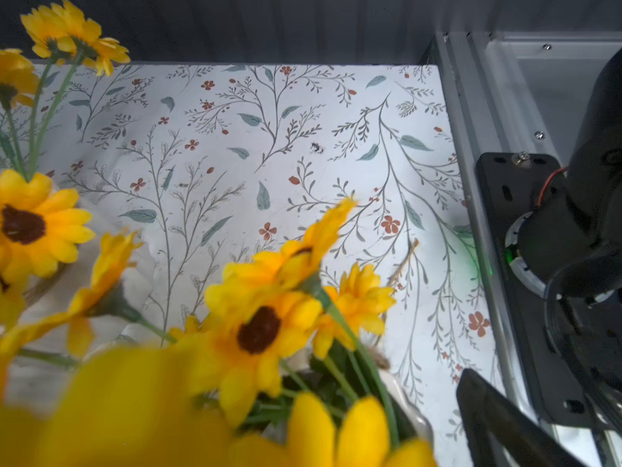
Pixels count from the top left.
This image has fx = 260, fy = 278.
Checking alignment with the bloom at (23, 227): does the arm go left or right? Left.
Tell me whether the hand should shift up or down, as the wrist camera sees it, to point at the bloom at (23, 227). Up.
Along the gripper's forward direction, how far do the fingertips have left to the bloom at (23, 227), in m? Around 0.028 m.
